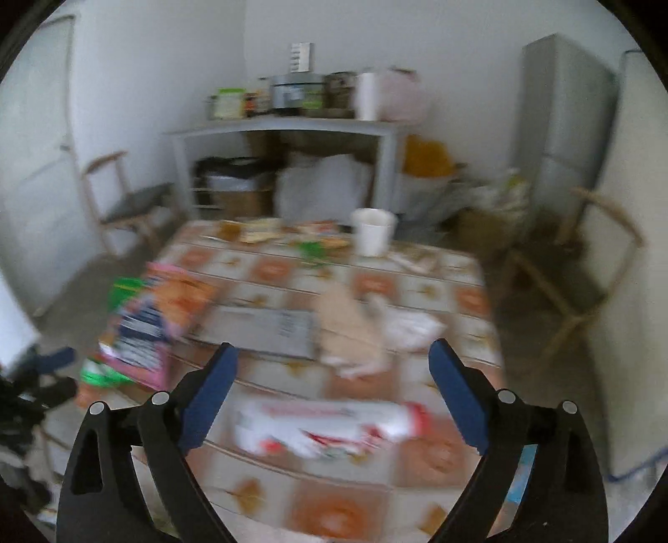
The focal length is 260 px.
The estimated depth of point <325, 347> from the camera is 32 cm.
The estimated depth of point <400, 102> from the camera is 74 cm.
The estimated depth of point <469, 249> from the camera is 142 cm.
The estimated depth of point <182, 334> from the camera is 32 cm.
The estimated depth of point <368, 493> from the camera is 20 cm.
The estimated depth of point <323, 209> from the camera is 155 cm.
